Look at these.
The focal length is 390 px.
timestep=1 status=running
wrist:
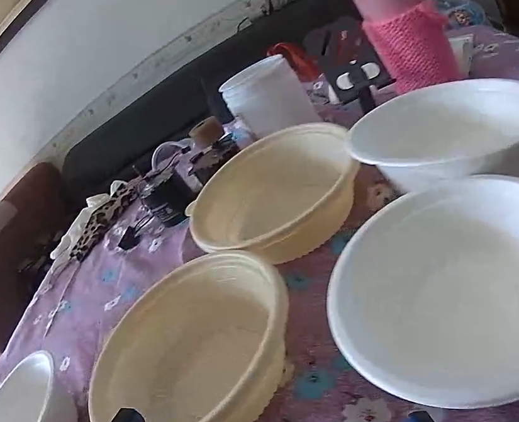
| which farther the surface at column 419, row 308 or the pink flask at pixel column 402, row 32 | The pink flask at pixel column 402, row 32 |
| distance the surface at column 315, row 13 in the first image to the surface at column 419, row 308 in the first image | 1403 mm |
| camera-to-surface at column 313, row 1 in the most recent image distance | 1333 mm |
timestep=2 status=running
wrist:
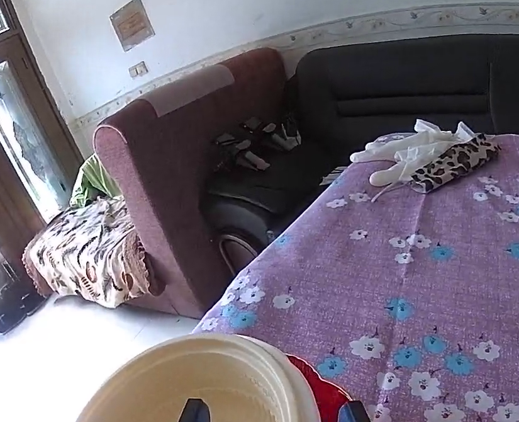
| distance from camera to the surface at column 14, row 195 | 2609 mm |
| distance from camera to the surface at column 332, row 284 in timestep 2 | 360 mm |
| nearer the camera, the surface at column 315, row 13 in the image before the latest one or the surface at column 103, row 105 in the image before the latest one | The surface at column 315, row 13 in the image before the latest one |
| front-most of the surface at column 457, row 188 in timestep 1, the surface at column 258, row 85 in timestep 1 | The surface at column 457, row 188 in timestep 1 |
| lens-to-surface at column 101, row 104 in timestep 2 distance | 2769 mm |
